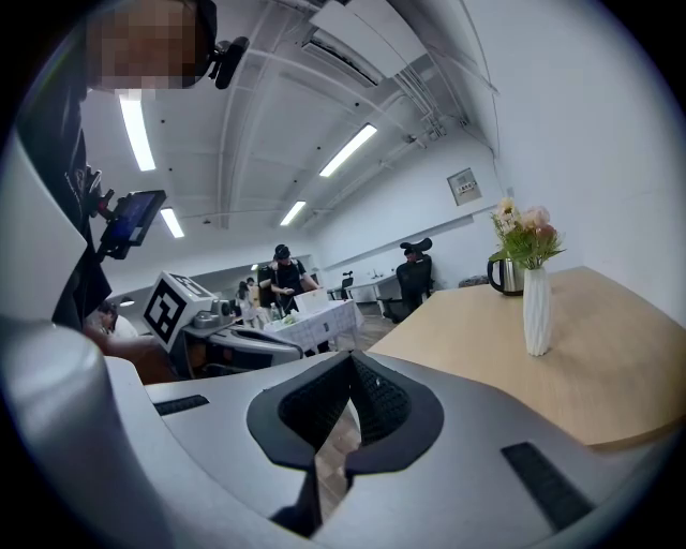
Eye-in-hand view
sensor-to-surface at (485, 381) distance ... 25 centimetres
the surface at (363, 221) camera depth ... 383 centimetres
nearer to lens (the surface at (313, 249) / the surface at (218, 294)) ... the surface at (218, 294)
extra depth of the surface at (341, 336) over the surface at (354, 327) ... 86 centimetres
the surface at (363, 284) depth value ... 348 centimetres
